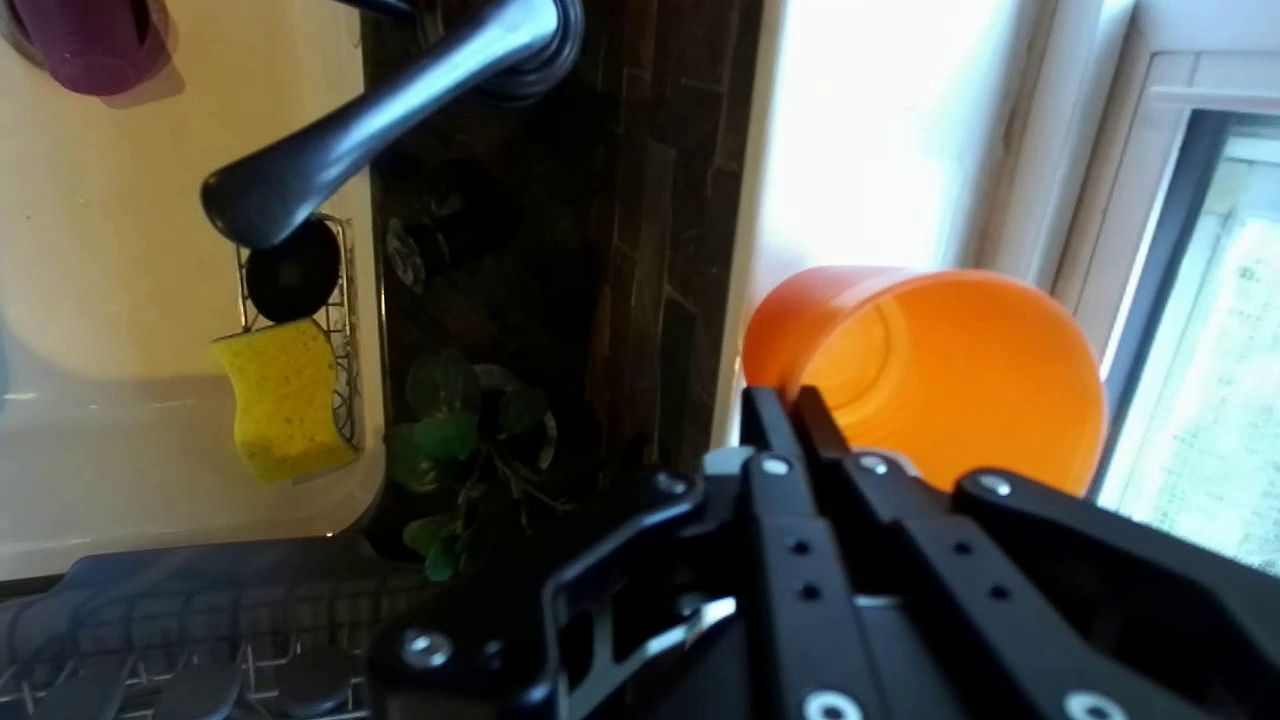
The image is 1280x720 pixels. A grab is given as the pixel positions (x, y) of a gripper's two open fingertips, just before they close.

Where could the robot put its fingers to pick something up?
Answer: [[435, 184], [480, 278]]

